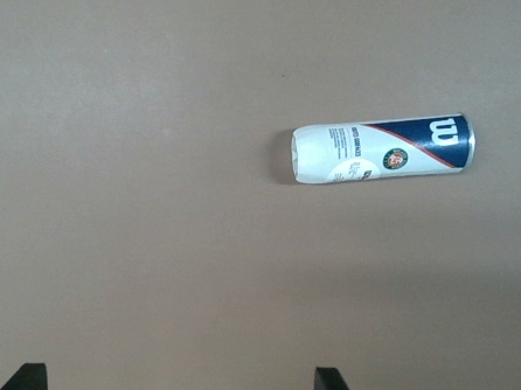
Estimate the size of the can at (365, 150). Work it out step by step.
True size ≈ 21.8 cm
Edges: (293, 156), (474, 142)
Apparent size = sqrt((474 - 293)^2 + (156 - 142)^2) = 182 px
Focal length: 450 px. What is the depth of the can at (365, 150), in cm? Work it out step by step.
Distance from the camera = focal length * true size / apparent size = 450 * 21.8 / 182 = 53.9 cm
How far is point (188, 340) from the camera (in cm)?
68.2
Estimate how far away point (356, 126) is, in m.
0.562
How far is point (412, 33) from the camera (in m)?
0.592
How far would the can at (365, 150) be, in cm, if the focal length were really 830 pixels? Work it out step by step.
Distance from the camera = focal length * true size / apparent size = 830 * 21.8 / 182 = 99.4 cm
